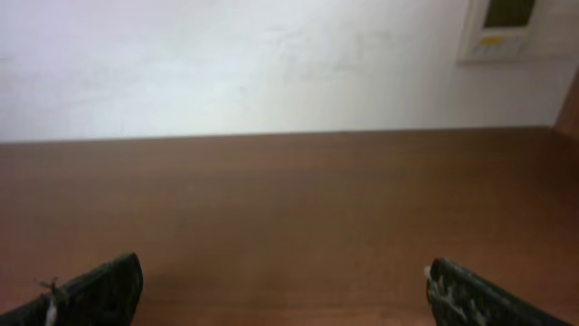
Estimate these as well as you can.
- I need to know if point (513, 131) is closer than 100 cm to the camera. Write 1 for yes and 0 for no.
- 1
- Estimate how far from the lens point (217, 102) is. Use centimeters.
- 60.2 cm or so.
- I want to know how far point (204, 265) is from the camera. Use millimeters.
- It's about 321 mm away.
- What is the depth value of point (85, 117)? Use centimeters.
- Point (85, 117) sits about 61.4 cm away.
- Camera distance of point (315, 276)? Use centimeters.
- About 30.4 cm from the camera.
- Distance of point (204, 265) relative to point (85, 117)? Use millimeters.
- Somewhere around 490 mm.
